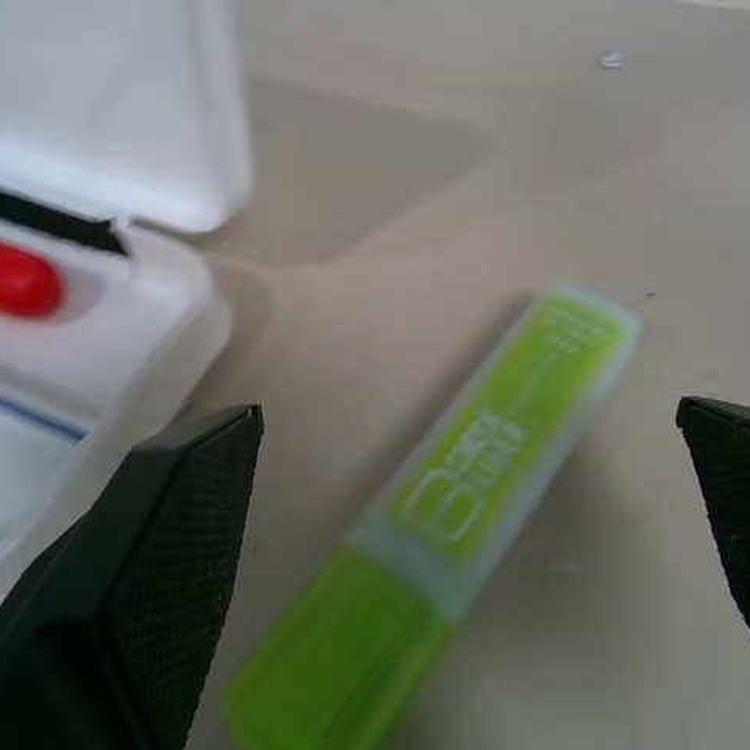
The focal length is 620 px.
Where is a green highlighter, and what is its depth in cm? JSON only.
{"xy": [328, 680], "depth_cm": 10.1}
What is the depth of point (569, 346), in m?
0.150
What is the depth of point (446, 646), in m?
0.107
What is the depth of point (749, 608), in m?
0.081
